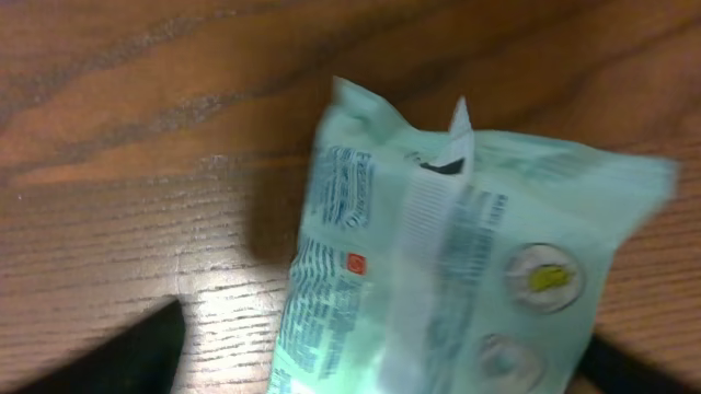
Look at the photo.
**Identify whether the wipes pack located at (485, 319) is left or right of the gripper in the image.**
right

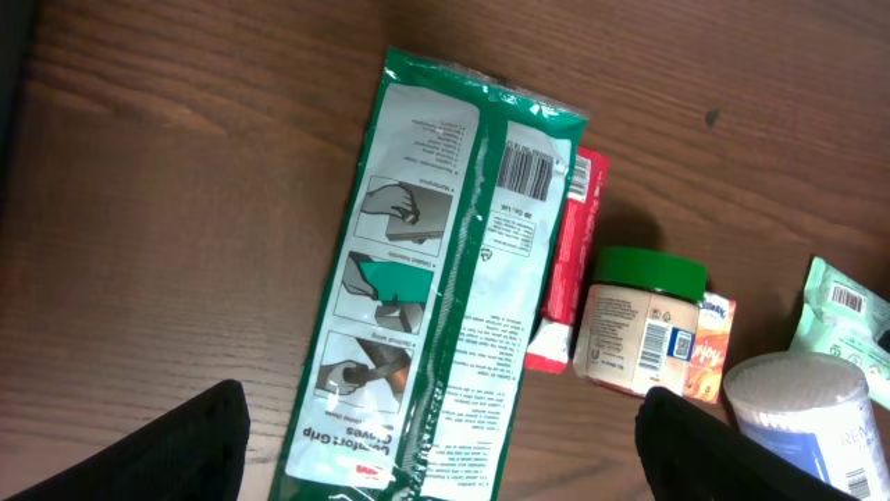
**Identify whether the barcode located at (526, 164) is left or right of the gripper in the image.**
right

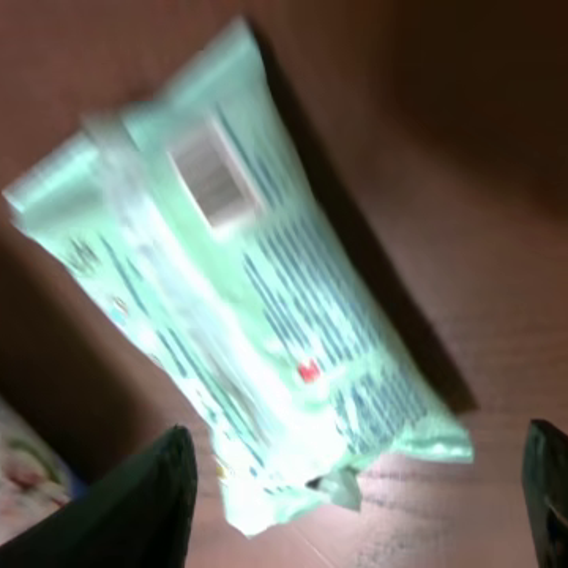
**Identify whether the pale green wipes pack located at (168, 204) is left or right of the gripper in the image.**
left

